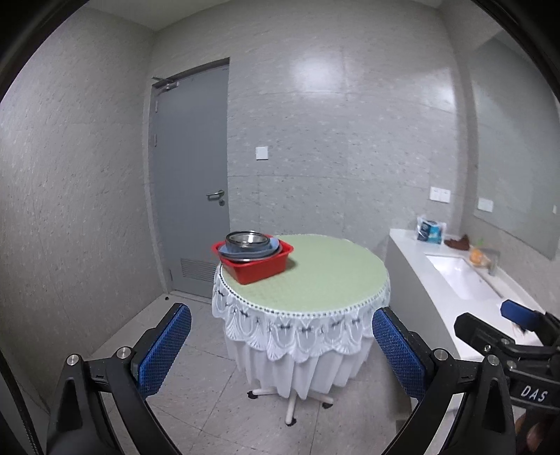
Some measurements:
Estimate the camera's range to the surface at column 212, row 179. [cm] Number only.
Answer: 157.7
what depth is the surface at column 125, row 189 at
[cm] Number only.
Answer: 151.5
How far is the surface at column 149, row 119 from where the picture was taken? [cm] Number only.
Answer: 151.7
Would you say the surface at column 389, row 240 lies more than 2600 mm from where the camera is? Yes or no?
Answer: no
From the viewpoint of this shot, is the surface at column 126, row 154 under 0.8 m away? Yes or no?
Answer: no
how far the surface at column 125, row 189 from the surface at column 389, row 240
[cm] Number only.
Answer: 213.0
